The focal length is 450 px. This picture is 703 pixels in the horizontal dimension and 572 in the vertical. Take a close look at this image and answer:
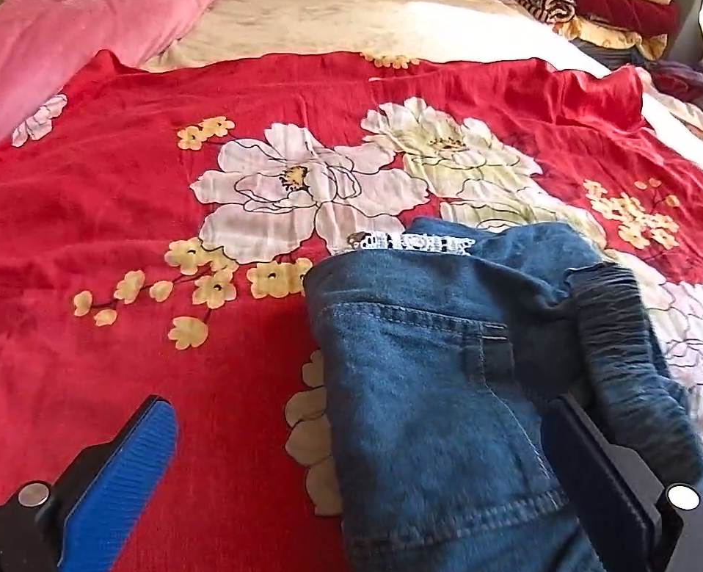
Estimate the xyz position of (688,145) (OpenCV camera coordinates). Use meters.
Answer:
(0.490, -0.202, 0.500)

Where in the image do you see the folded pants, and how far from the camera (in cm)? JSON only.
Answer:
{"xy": [459, 457], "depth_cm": 14.5}

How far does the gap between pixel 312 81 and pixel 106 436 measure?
1.289 feet

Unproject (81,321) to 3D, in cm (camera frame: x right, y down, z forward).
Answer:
(-15.8, 2.2, 23.1)

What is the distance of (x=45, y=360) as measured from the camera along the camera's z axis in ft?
0.691

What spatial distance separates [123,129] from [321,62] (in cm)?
23.3

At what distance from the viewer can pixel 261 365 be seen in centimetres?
21.7

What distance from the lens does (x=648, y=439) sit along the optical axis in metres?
0.134

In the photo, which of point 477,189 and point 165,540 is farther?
point 477,189

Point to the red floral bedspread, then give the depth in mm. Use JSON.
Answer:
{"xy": [64, 250], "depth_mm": 256}

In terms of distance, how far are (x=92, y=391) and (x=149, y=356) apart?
37 mm

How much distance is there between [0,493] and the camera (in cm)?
15.1

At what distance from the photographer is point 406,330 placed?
0.187 metres

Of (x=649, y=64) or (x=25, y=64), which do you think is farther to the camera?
(x=649, y=64)

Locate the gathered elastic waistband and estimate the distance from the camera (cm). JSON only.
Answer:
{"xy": [627, 368], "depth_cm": 15.9}

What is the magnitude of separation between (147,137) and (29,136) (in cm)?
23.2

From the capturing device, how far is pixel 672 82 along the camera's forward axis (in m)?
1.159

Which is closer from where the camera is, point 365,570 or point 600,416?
point 365,570

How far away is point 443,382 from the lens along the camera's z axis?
0.181m

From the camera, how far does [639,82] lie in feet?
1.511
